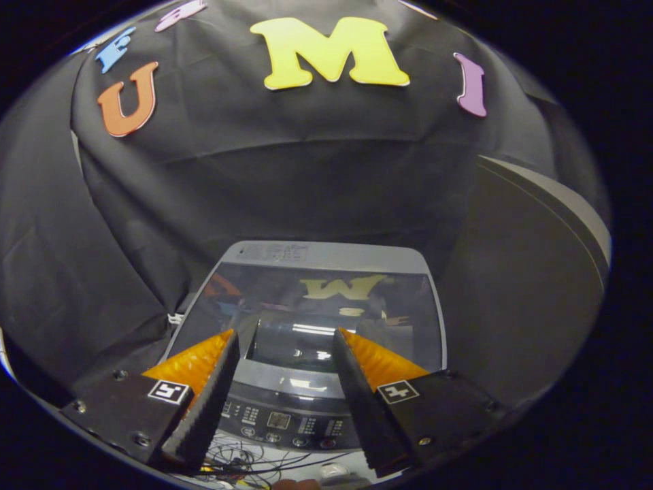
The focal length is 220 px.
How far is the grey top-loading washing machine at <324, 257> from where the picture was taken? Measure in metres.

Approx. 0.313m.

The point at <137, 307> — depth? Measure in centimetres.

Approx. 67.9cm.

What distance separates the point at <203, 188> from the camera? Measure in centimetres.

Approx. 54.2cm.

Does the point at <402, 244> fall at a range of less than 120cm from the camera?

Yep.

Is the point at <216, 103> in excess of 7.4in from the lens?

Yep.

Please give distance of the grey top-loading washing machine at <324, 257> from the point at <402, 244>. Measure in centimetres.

Approx. 42.9cm.

